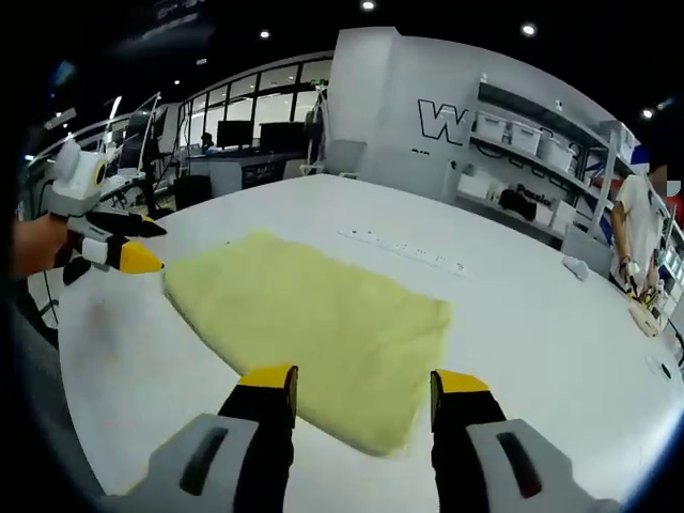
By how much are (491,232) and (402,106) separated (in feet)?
7.18

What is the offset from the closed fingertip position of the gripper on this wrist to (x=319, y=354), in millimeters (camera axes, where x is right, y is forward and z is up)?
(-44, 70, -25)

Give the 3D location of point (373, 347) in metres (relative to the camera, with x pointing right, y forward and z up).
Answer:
(0.019, 0.212, -0.079)

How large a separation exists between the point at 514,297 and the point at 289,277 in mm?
387

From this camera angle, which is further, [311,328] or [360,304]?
[360,304]

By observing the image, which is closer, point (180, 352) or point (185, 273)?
point (180, 352)

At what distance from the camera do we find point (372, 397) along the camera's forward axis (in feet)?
0.53

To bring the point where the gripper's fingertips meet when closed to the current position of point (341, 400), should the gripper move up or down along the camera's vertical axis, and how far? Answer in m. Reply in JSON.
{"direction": "down", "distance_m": 0.051}

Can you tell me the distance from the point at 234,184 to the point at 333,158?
1061 millimetres

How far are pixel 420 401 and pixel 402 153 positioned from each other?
1.28 meters

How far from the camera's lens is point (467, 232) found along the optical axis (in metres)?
0.60

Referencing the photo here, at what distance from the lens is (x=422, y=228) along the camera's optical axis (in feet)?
1.83

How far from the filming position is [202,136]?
3.26 metres

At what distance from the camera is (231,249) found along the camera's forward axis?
1.107 ft

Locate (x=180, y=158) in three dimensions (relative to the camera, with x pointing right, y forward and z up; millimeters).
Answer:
(-2421, 2168, 1517)

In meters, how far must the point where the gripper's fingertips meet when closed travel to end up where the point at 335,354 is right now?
0.08

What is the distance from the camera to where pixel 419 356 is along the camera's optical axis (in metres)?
0.20

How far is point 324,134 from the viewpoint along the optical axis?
7.123 feet

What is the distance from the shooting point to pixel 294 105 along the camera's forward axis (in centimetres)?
288.8

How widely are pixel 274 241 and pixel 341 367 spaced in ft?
0.90

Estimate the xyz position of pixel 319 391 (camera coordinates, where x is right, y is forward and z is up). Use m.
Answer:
(-0.029, 0.165, -0.102)

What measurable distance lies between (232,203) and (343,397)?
588 mm

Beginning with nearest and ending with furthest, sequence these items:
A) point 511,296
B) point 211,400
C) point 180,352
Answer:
1. point 211,400
2. point 180,352
3. point 511,296

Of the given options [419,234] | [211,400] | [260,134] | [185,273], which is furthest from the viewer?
[260,134]

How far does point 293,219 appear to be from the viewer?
19.40 inches

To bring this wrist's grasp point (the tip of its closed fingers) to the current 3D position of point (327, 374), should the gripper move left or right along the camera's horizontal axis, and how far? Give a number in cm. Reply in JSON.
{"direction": "left", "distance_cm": 3.4}
